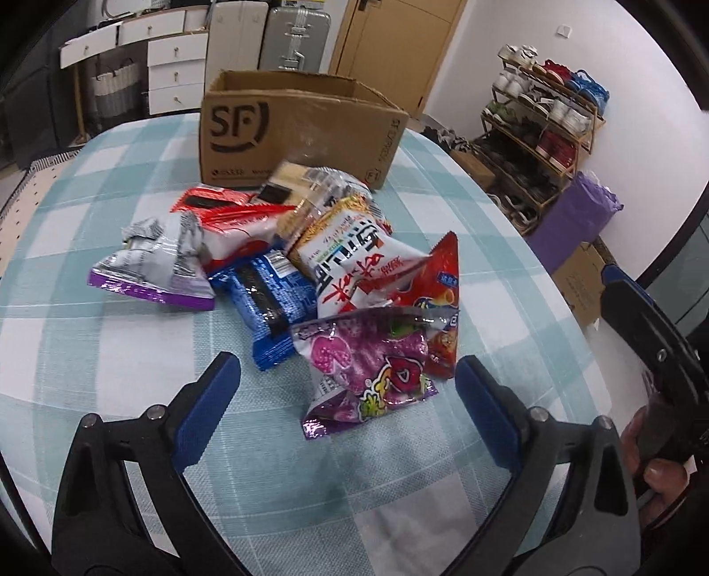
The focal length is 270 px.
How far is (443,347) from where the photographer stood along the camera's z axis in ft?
0.695

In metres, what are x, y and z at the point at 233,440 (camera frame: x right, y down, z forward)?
(-0.081, 0.116, 0.160)

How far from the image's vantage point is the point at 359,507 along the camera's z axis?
0.148m

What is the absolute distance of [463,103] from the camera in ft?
7.763

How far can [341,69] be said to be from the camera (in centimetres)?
217.0

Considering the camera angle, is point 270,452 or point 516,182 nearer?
point 270,452

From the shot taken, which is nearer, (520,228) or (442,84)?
(520,228)

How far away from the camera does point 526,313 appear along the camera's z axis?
1.069 ft

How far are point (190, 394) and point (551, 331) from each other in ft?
1.429

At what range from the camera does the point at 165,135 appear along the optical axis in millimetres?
385

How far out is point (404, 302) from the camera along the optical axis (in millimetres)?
201

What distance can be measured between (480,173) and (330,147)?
1.817 metres

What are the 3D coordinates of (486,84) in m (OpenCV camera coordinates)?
(1.438, -2.006, 1.987)

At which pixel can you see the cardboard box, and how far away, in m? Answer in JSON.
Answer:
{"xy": [306, 129], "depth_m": 0.284}

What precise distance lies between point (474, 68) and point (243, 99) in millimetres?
3155

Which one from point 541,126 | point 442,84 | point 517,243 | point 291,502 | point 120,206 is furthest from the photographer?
point 442,84

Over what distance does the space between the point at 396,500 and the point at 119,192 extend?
47.8 centimetres

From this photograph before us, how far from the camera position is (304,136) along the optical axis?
0.291 metres
